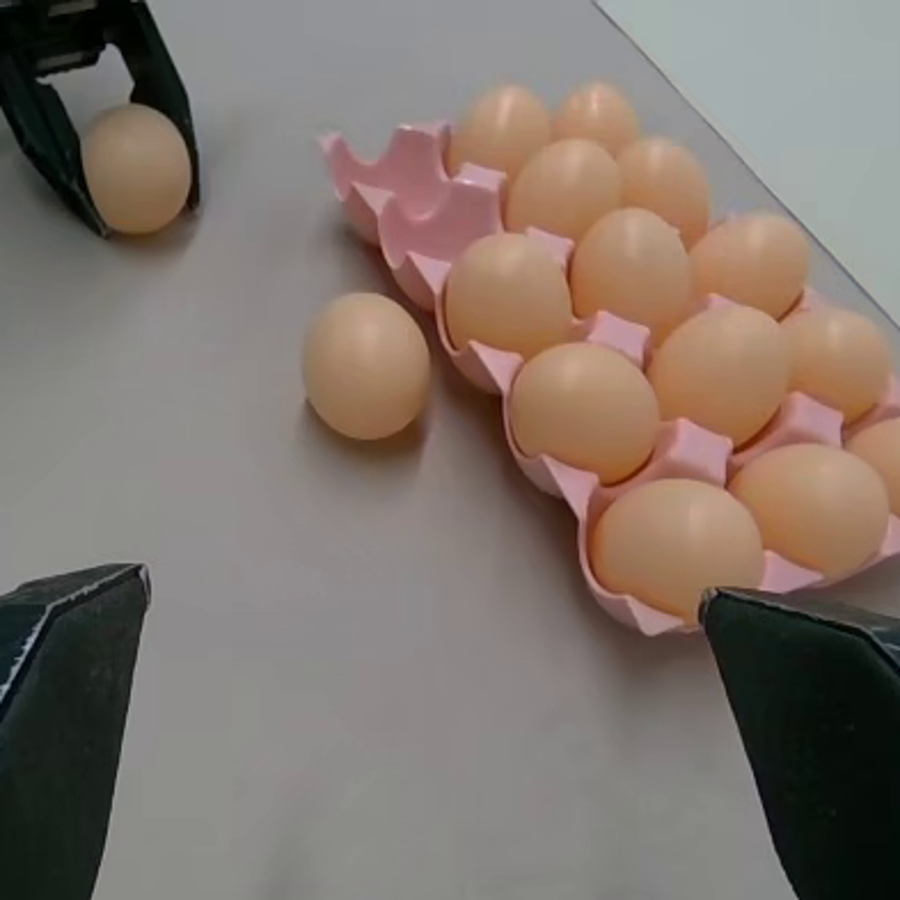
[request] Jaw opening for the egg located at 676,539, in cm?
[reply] 4.1cm
